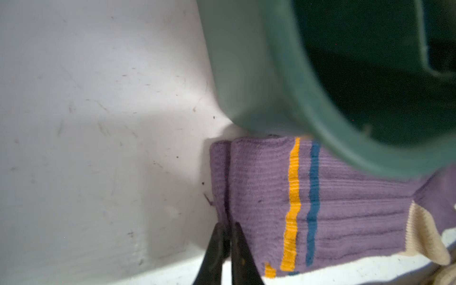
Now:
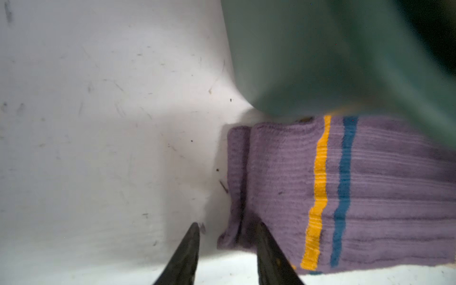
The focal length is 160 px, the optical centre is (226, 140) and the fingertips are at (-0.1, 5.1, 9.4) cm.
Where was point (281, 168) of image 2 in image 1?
[259, 178]
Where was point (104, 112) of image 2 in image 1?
[86, 132]
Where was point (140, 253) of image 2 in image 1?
[126, 273]
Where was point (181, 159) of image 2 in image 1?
[167, 175]
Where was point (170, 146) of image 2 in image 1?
[156, 163]
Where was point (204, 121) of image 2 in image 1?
[189, 137]
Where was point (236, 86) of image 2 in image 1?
[218, 105]
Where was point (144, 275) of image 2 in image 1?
out of view
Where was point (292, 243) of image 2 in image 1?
[272, 247]
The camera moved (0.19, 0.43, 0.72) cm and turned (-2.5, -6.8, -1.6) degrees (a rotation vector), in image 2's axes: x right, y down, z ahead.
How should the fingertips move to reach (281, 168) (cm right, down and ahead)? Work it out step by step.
In image 1: (259, 178)
Lens distortion: small
Corrected for the turn = (259, 178) rotated by (2.5, 6.8, 1.6) degrees = (278, 173)
Disparity in y = 173 - 168 = 5 px, too small to triangulate
Depth ~ 9.4 cm
Right of the camera = (x - centre x) * depth / focal length = (281 - 226) * 9.4 / 160 = 3.2 cm
Down from the camera = (y - centre y) * depth / focal length = (168 - 140) * 9.4 / 160 = 1.6 cm
From the fingertips = (right, down, depth) - fingertips = (3.2, 1.6, 9.4) - (-0.1, 5.1, 9.4) = (3.3, -3.5, 0.0) cm
If I closed now, would that point be between the fingertips? no
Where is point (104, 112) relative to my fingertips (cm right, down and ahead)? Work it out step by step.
In image 1: (86, 132)
Lens distortion: small
Corrected for the turn = (86, 132) rotated by (2.5, 6.8, 1.6) degrees = (116, 123)
Disparity in x = 116 - 104 = 12 px
Pixels from centre = 116 - 226 = -110 px
Depth = (focal length * move right - pixels from centre * move ahead) / disparity = (160 * 0.19 - (-110) * 0.72) / 12 = (30.4 - (-79.2)) / 12 = 109.6 / 12 = 9.1 cm
Right of the camera = (x - centre x) * depth / focal length = (104 - 226) * 9.1 / 160 = -6.9 cm
Down from the camera = (y - centre y) * depth / focal length = (112 - 140) * 9.1 / 160 = -1.6 cm
From the fingertips = (right, down, depth) - fingertips = (-6.9, -1.6, 9.1) - (-0.1, 5.1, 9.4) = (-6.8, -6.7, -0.3) cm
If I closed now, would that point be between the fingertips? no
